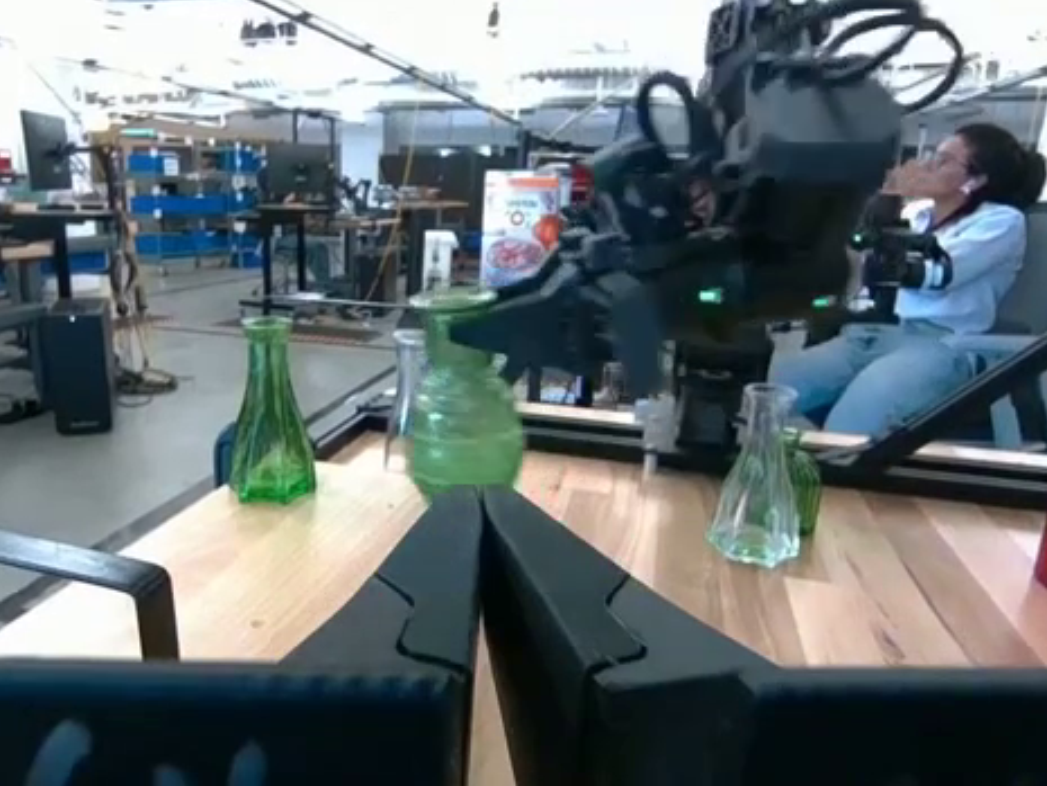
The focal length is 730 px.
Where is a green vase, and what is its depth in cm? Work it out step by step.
Pixel: (271, 462)
Edge pixels: (272, 318), (272, 501)
Apparent span = 501 - 318 = 183 px
Physical span ≈ 13.1 cm
Distance from the camera = focal length * physical span / apparent span = 730 * 13.1 / 183 = 52.3 cm
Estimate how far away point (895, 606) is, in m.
0.49
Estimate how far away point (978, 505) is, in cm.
65.9
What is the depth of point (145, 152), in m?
5.11
